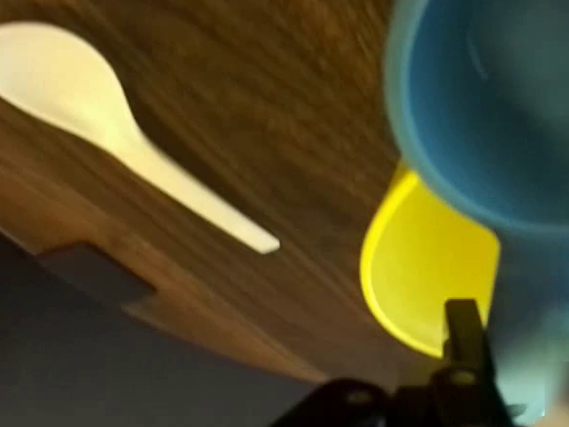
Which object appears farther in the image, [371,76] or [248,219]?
[248,219]

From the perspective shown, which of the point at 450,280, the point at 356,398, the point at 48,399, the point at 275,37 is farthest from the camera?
the point at 48,399

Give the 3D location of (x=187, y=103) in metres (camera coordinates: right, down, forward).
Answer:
(-0.033, -0.038, 0.262)

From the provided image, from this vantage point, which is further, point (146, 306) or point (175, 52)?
point (146, 306)

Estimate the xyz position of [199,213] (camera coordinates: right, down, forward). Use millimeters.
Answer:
(-35, 0, 313)

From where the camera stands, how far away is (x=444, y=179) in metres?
0.121

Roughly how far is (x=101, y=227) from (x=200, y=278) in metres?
0.058

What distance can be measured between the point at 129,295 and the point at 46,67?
153mm

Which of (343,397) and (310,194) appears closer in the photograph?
(343,397)

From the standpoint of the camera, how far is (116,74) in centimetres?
25.1

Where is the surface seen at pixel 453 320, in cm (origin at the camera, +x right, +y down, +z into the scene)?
(3.6, 2.3, 14.9)

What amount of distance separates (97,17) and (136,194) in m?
0.087

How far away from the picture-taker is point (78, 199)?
30.4cm

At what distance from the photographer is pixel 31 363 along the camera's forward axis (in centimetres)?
141.5

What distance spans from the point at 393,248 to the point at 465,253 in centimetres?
5.4

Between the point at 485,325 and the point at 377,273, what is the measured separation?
0.092 metres

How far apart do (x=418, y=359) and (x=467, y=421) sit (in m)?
0.350

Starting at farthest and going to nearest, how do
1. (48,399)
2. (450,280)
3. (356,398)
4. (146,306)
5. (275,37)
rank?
(48,399) → (146,306) → (450,280) → (275,37) → (356,398)

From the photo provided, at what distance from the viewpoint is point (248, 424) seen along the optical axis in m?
1.438

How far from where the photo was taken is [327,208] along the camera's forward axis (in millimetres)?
314

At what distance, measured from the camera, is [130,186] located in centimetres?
29.8

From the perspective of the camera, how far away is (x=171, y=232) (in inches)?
12.74

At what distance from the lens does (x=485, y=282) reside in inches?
11.31
